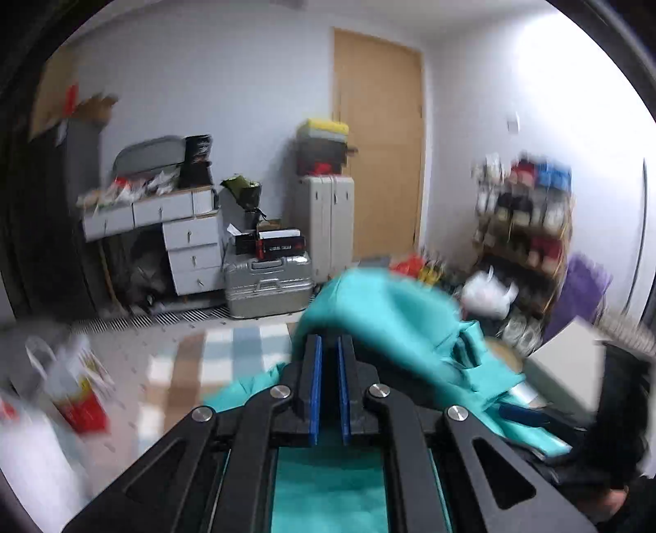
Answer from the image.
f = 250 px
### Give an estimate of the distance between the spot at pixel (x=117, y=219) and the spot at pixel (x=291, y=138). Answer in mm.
Roughly 1303 millimeters.

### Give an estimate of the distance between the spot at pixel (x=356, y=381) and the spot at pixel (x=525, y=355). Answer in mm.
Roughly 1322 millimeters.

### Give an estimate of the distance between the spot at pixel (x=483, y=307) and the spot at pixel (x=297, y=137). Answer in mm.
Roughly 1616 millimeters.

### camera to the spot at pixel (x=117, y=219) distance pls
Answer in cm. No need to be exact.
103 centimeters from the camera.

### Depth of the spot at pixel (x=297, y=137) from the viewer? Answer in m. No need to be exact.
It's about 1.60 meters away.

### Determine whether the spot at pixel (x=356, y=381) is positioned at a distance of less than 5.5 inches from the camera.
Yes

